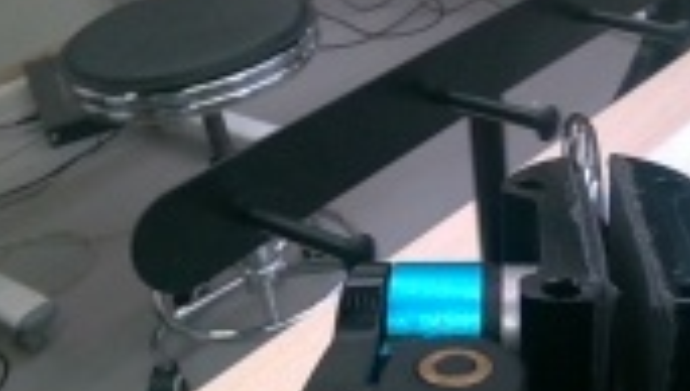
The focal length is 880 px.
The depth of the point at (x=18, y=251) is 1.77 metres.
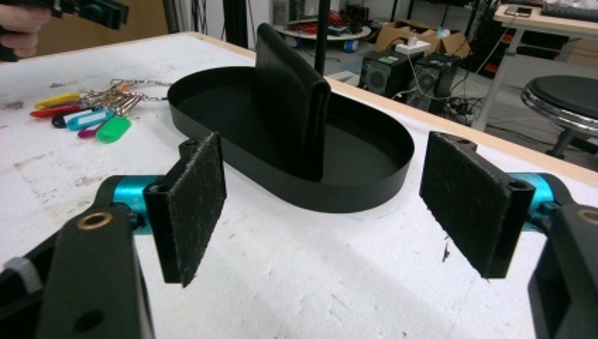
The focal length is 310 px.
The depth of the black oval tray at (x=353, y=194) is 0.24 metres.
